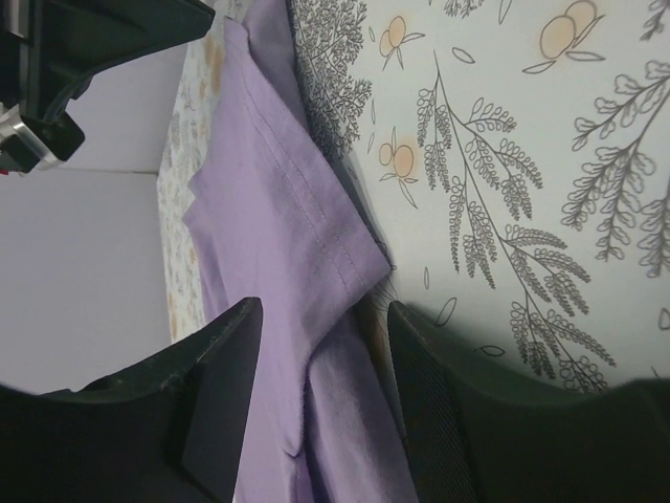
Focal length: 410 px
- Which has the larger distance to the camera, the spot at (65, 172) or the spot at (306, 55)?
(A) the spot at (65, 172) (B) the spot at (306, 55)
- (A)
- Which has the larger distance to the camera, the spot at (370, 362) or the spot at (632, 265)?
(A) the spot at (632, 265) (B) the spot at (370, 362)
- (B)
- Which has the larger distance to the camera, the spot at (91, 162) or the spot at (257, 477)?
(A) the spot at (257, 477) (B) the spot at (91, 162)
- (B)
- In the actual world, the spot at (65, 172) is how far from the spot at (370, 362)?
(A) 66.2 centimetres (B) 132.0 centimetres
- (A)
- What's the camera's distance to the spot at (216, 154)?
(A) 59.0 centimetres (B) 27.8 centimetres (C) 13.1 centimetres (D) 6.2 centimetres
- (B)
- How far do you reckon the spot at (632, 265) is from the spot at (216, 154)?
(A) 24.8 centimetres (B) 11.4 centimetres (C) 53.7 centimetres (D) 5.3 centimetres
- (A)
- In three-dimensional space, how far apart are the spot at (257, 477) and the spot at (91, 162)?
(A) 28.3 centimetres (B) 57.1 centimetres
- (B)
